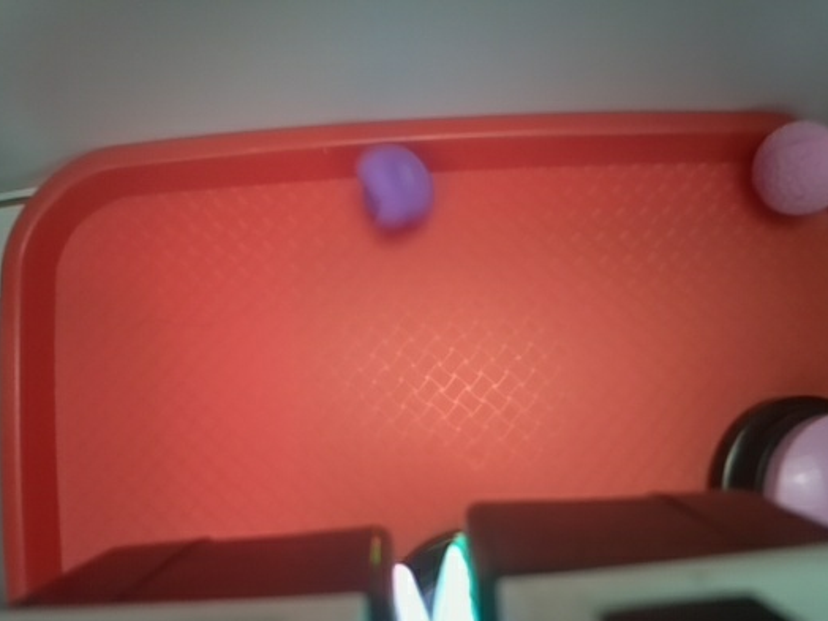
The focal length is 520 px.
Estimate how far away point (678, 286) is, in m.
0.239
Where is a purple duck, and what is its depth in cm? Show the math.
Location: (392, 185)
Edges: (386, 143), (408, 226)
Apparent span = sqrt((408 - 386)**2 + (226 - 143)**2) = 86 px
Physical span ~ 3.6 cm
Depth = focal length * physical span / apparent span = 520 * 3.6 / 86 = 21.8 cm
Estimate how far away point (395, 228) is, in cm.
23.5
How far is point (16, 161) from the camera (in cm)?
23.0
